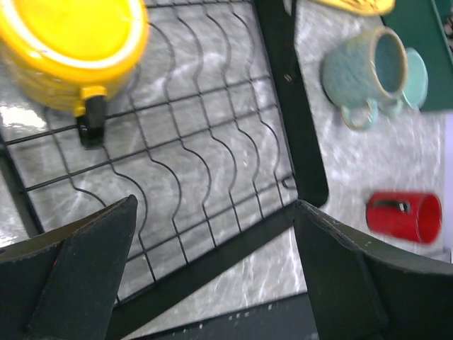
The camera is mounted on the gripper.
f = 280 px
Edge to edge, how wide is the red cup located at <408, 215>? The red cup located at <408, 215>: about 74 mm.
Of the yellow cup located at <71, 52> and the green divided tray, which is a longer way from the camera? The green divided tray is deeper.
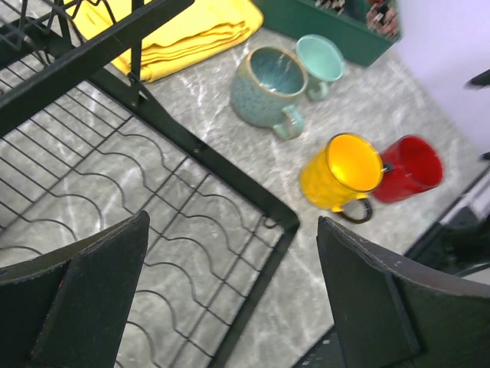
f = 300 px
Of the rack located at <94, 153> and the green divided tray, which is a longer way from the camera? The green divided tray is deeper.
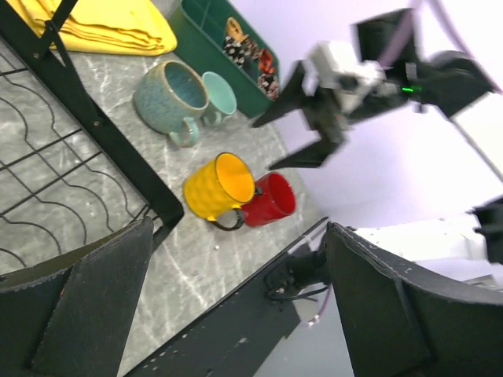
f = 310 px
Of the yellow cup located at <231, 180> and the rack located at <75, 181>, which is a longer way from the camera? The yellow cup is deeper.
